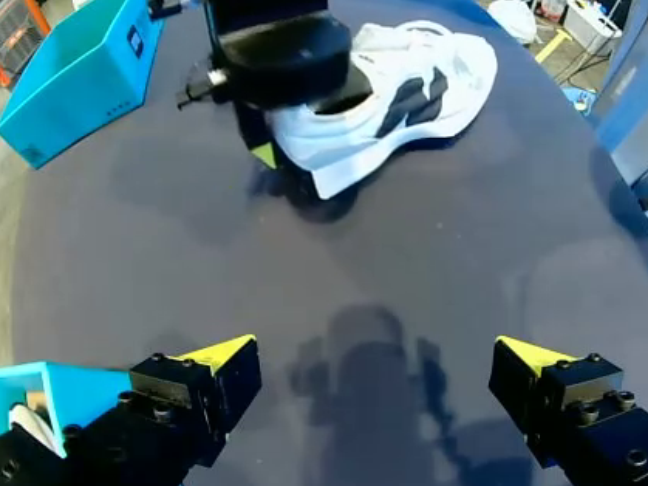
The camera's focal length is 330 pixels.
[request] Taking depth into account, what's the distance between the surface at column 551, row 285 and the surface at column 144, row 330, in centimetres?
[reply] Approx. 43.6 centimetres.
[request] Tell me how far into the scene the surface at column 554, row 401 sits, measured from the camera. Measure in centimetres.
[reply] Approx. 6.3 centimetres.
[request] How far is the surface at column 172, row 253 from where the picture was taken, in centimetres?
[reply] Approx. 34.5 centimetres.
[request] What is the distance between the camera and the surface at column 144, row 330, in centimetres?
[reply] Approx. 31.7 centimetres.
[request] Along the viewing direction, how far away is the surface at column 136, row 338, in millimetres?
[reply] Approx. 315 millimetres.
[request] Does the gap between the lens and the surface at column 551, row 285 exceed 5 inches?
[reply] Yes.
